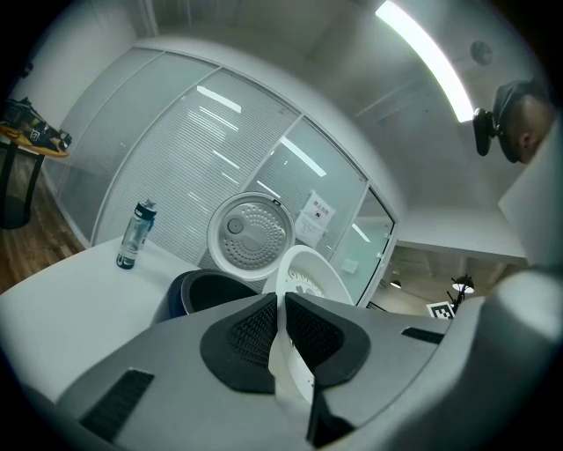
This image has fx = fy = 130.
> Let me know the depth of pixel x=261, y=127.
Roughly 102.3 cm.
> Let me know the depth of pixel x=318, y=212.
Roughly 122.4 cm.
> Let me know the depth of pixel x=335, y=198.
Roughly 128.9 cm.
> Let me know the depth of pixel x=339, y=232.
Roughly 133.3 cm.
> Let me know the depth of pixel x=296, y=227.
Roughly 117.1 cm.
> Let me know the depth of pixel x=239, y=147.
Roughly 98.3 cm.
